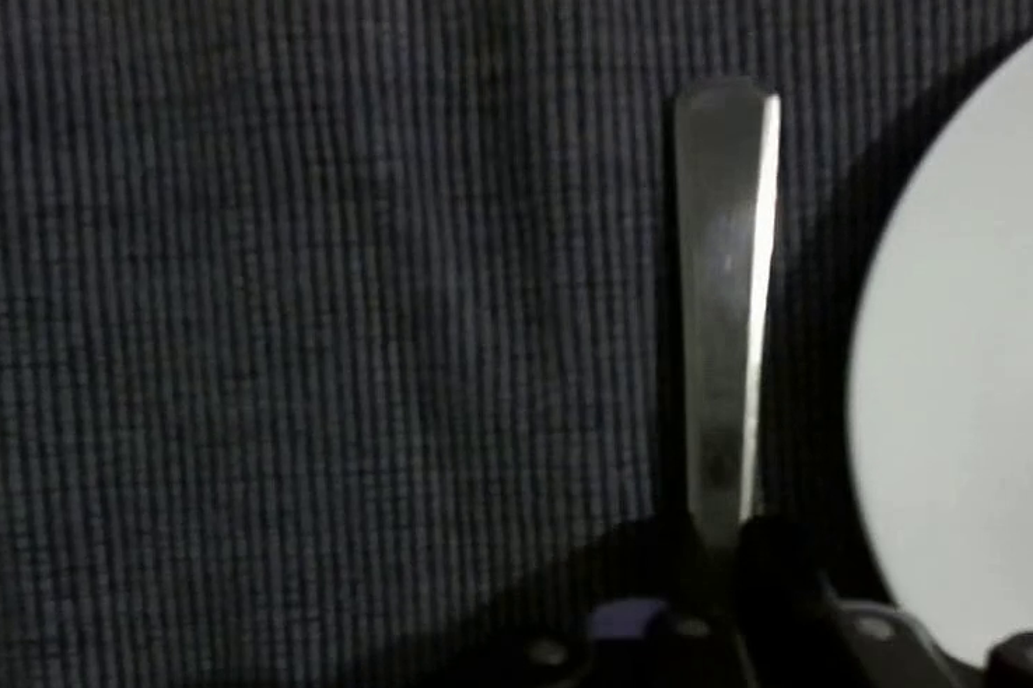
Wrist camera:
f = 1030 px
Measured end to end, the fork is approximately 8 centimeters.
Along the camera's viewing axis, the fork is 17 centimeters out.
